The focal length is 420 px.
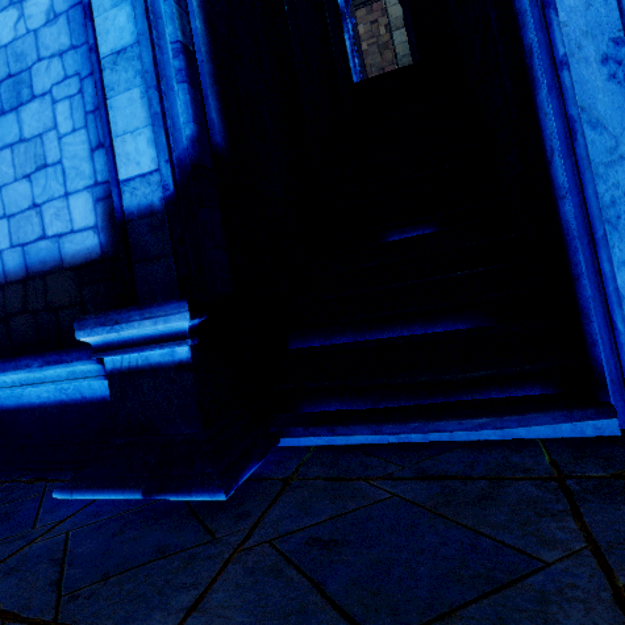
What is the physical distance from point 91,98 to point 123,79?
784 millimetres

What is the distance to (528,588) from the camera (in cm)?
155

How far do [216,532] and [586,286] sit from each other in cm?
250

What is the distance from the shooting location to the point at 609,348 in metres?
2.62

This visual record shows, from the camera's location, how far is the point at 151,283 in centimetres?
309

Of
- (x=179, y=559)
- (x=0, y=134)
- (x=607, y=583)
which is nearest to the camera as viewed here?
(x=607, y=583)

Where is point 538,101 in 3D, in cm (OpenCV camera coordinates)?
(139, -131, 260)

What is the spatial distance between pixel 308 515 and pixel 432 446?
39.3 inches

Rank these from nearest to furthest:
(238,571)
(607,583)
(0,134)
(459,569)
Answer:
(607,583) < (459,569) < (238,571) < (0,134)

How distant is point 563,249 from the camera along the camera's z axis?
9.02ft

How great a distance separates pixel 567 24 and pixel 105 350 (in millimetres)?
3596

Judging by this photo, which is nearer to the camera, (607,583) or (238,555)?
(607,583)

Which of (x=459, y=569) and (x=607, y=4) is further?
(x=607, y=4)

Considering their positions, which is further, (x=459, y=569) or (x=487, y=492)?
(x=487, y=492)

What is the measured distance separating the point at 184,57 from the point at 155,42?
0.75 ft

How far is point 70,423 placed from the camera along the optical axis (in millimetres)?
3694

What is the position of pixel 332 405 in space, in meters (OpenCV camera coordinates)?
(0.14, 0.73, 3.47)

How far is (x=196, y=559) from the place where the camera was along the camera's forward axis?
198cm

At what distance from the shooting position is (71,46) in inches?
140

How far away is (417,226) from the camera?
16.0 feet

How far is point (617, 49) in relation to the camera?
93.6 inches

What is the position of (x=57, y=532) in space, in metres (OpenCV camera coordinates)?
(-1.47, 1.24, 2.43)

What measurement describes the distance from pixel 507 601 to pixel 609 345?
68.2 inches
